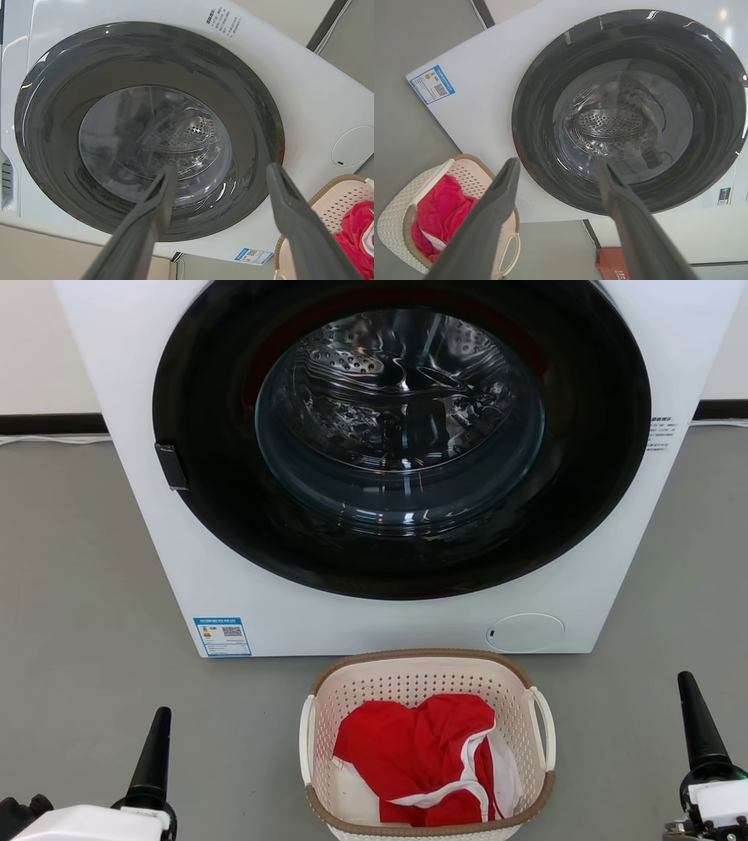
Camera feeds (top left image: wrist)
is the surface at (50, 206) closer than 30 cm to the camera
1. No
2. Yes
1
How do the surface at (77, 204) and the surface at (124, 88) compare, which is closer to the camera?
1. the surface at (77, 204)
2. the surface at (124, 88)
2
need distance the surface at (77, 204) to the surface at (53, 208)
1. 10.7 cm
2. 5.5 cm
3. 20.7 cm
4. 40.4 cm
1
camera to the surface at (360, 215) distance pls
1. 58.9 cm
2. 39.2 cm
2
